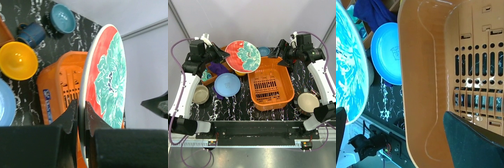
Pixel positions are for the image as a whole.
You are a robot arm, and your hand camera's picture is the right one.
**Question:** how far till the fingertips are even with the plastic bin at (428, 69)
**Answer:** Around 21.3 centimeters to go.

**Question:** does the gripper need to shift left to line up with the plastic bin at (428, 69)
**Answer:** No

